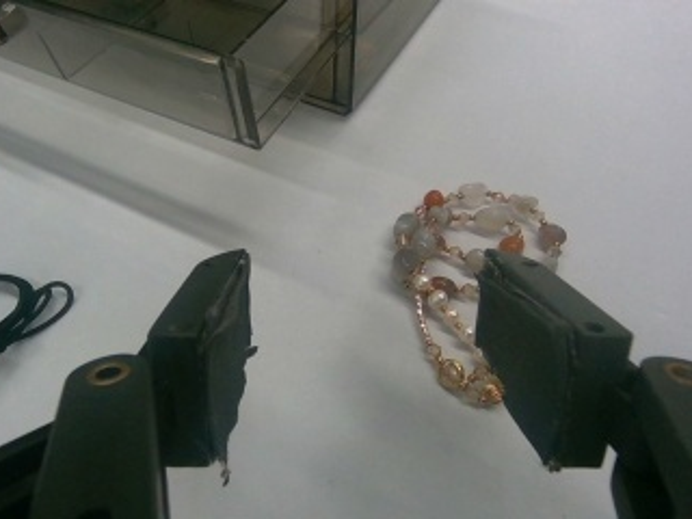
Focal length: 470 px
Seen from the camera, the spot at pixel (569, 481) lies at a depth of 0.122 m.
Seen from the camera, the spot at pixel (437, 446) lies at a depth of 0.126 m.
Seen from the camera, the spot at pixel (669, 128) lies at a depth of 0.203 m.
